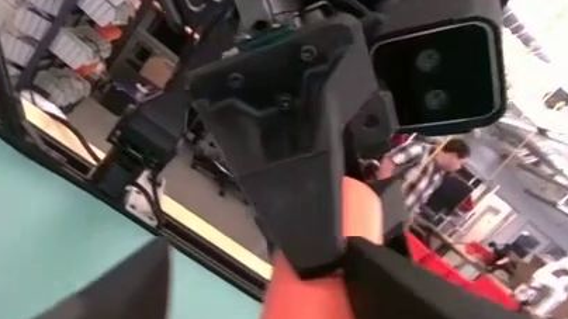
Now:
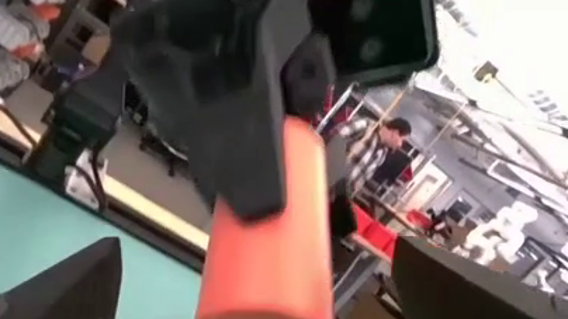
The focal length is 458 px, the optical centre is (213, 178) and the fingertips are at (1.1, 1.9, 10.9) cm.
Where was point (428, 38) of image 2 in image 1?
[495, 92]
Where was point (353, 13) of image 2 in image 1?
[419, 63]
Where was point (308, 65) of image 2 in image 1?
[371, 114]
